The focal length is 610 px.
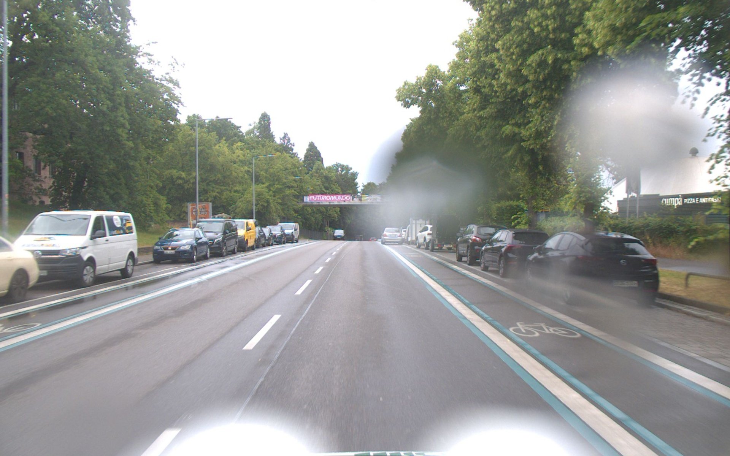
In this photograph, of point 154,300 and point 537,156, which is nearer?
point 154,300

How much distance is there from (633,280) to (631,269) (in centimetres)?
76

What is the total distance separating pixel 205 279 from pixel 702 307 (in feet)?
41.7

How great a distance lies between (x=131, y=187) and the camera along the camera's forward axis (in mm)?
39886

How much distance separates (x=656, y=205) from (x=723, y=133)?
16.0 meters

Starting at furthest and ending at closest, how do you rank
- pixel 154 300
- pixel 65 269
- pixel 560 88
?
1. pixel 560 88
2. pixel 65 269
3. pixel 154 300

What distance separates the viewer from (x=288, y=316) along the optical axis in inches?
404

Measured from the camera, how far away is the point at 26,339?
8434 millimetres

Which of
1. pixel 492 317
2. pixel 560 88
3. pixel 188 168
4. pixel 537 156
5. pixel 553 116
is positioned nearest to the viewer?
pixel 492 317

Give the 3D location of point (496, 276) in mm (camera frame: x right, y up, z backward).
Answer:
(3749, -1478, -18345)

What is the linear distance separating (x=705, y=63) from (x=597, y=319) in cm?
529

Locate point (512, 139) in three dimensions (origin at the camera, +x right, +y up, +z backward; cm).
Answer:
(638, 363, -2767)

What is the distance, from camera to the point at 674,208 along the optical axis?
79.7 ft

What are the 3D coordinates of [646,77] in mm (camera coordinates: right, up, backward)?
(8380, 4263, -18646)

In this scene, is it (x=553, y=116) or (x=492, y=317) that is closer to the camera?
(x=492, y=317)

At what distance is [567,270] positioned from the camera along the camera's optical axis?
1295 cm

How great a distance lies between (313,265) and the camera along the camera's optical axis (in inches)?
900

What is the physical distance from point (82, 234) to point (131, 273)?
3.30 meters

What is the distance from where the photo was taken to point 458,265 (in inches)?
903

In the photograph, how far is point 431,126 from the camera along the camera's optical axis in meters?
35.1

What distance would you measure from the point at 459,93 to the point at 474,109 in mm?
7854

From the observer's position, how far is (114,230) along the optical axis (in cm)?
1793

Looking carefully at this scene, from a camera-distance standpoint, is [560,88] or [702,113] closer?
[702,113]
